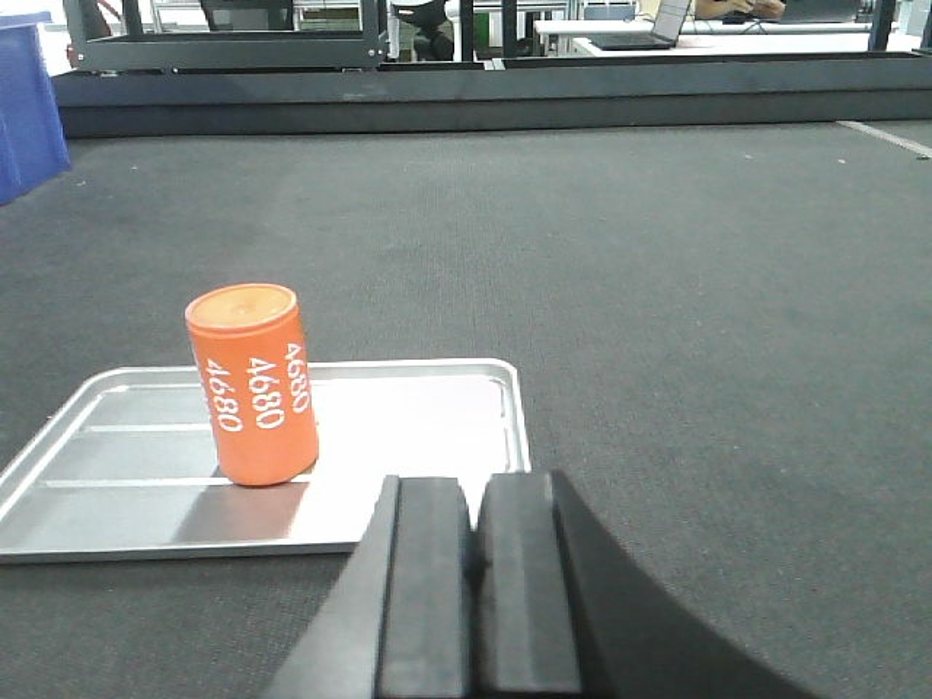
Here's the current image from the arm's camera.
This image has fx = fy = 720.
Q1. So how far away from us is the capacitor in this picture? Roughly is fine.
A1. 30 cm

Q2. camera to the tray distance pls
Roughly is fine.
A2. 36 cm

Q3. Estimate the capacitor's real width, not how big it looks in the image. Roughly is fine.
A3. 4 cm

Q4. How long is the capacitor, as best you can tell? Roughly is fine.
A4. 9 cm

